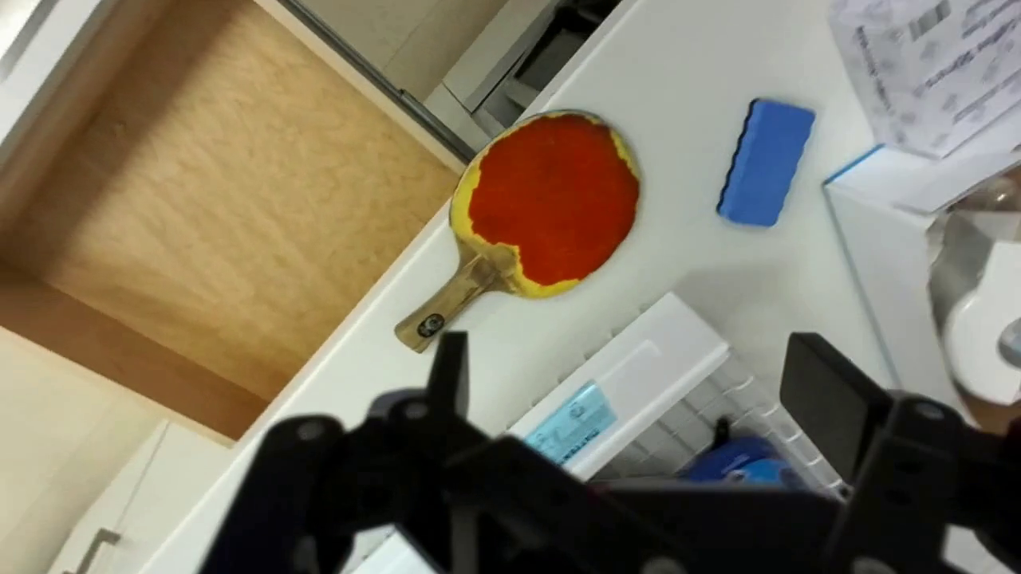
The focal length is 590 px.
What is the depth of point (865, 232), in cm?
55.5
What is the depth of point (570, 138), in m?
0.487
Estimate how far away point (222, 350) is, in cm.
66.9
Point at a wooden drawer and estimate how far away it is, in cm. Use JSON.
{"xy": [221, 186], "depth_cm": 59.7}
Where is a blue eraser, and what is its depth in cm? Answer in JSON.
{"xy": [778, 122], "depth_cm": 51.7}
